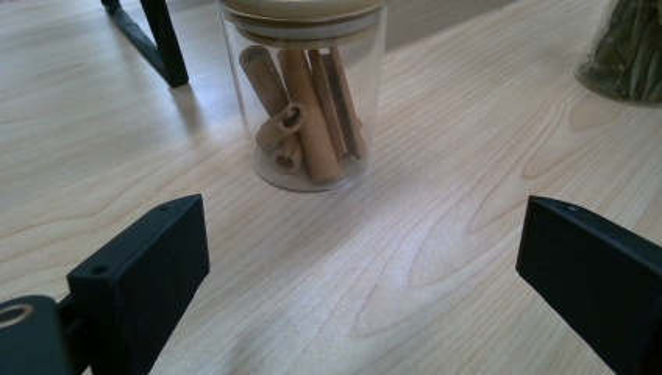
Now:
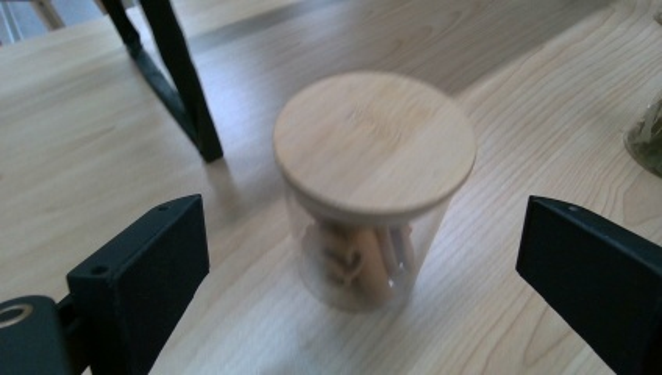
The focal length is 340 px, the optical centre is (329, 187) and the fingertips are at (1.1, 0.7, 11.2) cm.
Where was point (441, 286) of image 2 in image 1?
[390, 174]
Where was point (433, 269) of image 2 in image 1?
[383, 162]
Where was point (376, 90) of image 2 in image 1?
out of view
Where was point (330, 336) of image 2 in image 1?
[274, 213]
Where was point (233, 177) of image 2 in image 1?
[197, 97]
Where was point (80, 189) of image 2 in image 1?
[42, 107]
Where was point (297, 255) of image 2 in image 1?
[250, 152]
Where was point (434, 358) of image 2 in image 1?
[380, 229]
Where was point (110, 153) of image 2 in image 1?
[77, 81]
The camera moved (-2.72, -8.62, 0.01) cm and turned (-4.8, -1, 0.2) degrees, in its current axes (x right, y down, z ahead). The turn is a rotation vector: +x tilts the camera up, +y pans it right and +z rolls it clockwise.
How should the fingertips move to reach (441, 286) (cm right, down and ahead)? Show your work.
Match in image 1: (390, 174)
Lens distortion: small
With the camera's turn undone = (390, 174) rotated by (4.8, 1, -0.2) degrees = (396, 145)
Parallax in y = 145 - 286 = -141 px
Pixels from centre = 145 - 187 = -42 px
Depth = (focal length × move down - pixels from centre × move ahead) / parallax = (340 × (-8.62) - (-42) × 0.01) / (-141) = (-2930.8 - (-0.42)) / (-141) = -2930.38 / (-141) = 20.8 cm
Right of the camera = (x - centre x) × depth / focal length = (441 - 329) × 20.8 / 340 = 6.9 cm
Down from the camera = (y - centre y) × depth / focal length = (286 - 187) × 20.8 / 340 = 6.1 cm
Offset = (right, down, depth) - fingertips = (6.9, 6.1, 20.8) - (1.1, 0.7, 11.2) = (5.8, 5.4, 9.6) cm
Between the fingers? no
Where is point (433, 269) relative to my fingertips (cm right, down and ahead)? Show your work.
Match in image 1: (383, 162)
Lens distortion: small
With the camera's turn undone = (383, 162) rotated by (4.8, 1, -0.2) degrees = (390, 133)
Parallax in y = 133 - 269 = -136 px
Pixels from centre = 133 - 187 = -54 px
Depth = (focal length × move down - pixels from centre × move ahead) / parallax = (340 × (-8.62) - (-54) × 0.01) / (-136) = (-2930.8 - (-0.54)) / (-136) = -2930.26 / (-136) = 21.5 cm
Right of the camera = (x - centre x) × depth / focal length = (433 - 329) × 21.5 / 340 = 6.6 cm
Down from the camera = (y - centre y) × depth / focal length = (269 - 187) × 21.5 / 340 = 5.2 cm
Offset = (right, down, depth) - fingertips = (6.6, 5.2, 21.5) - (1.1, 0.7, 11.2) = (5.5, 4.5, 10.3) cm
Between the fingers? no
